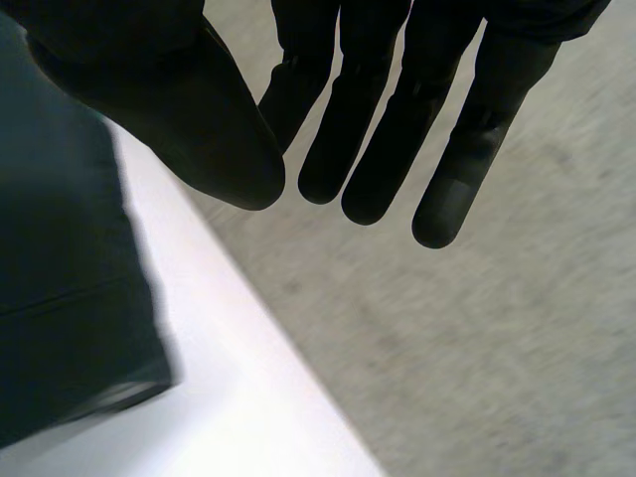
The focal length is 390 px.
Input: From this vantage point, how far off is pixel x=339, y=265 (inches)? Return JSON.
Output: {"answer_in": 28.4}
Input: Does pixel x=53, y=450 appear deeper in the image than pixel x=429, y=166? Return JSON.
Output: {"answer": false}
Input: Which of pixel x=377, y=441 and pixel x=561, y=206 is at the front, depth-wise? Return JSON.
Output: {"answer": "pixel x=561, y=206"}
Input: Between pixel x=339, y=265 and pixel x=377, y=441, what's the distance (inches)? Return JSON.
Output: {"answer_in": 13.2}
